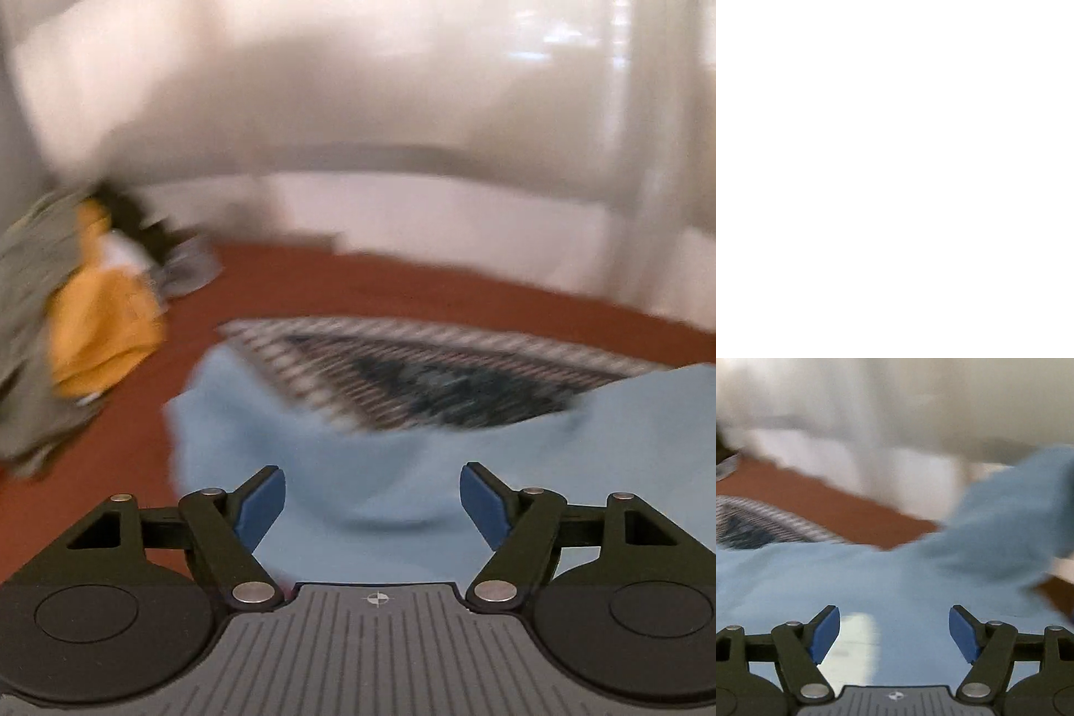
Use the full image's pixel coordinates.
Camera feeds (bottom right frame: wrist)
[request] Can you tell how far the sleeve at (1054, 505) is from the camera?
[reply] about 8.9 in
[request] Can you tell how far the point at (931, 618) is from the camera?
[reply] about 10.9 in
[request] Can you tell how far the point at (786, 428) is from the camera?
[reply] about 21.8 in
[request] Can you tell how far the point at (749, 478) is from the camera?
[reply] about 26.2 in
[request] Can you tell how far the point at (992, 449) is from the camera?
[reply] about 12.2 in
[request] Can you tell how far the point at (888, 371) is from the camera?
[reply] about 12.8 in
